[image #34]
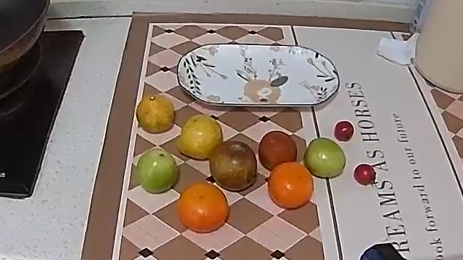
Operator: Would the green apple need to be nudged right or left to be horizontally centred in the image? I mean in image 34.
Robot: right
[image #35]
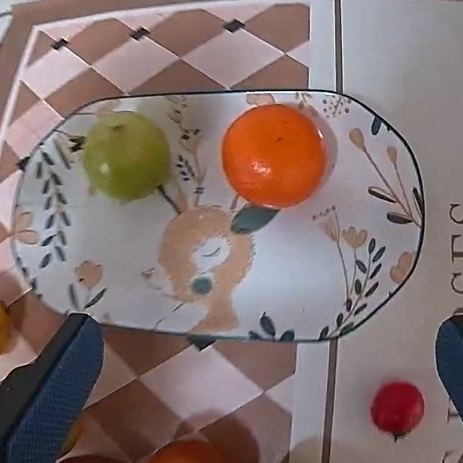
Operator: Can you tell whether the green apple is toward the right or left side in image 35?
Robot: left
